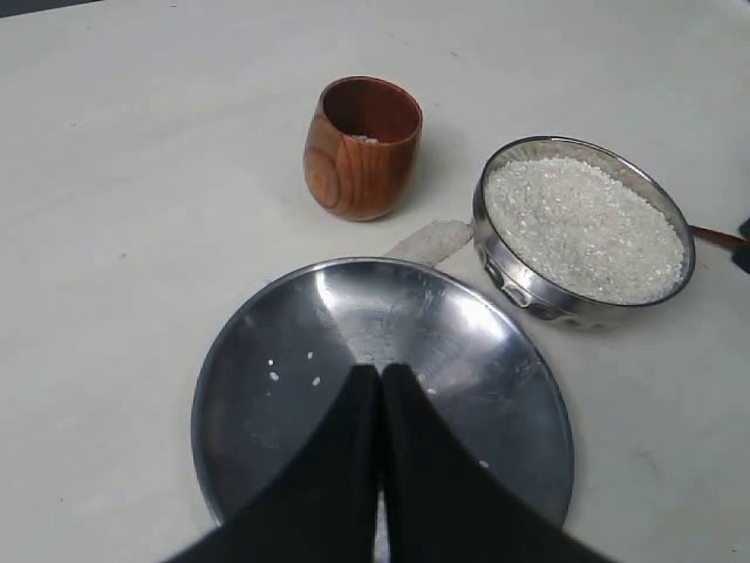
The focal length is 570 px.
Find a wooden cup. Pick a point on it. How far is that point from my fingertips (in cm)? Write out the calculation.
Where the fingertips would meet: pixel (381, 409), depth ≈ 12.0 cm
Wooden cup: pixel (366, 128), depth ≈ 41.0 cm
Ahead = object depth - fingertip depth = 41.0 - 12.0 = 29.0 cm
Right of the fingertips ≈ -0.7 cm
Down from the fingertips ≈ -12.2 cm
Distance = √(ahead² + right² + down²) = √(29.0² + (-0.7)² + (-12.2)²) = 31.5 cm
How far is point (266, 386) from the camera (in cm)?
31.2
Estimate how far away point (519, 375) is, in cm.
33.8
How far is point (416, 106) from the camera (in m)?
0.370
